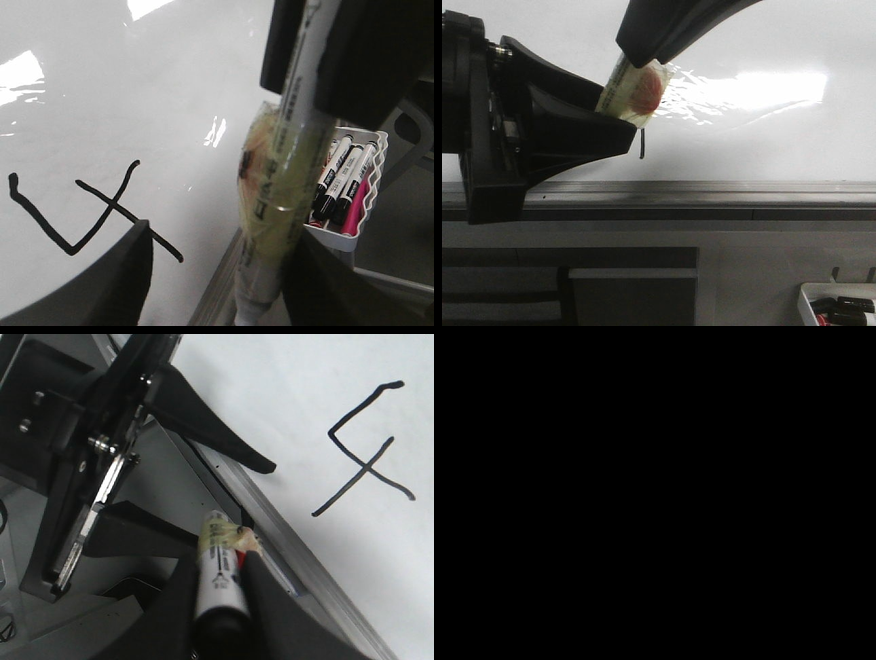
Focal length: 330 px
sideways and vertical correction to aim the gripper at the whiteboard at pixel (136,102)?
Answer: Left: 0.047 metres / up: 0.027 metres
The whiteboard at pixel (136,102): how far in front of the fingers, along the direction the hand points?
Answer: 0.104 metres
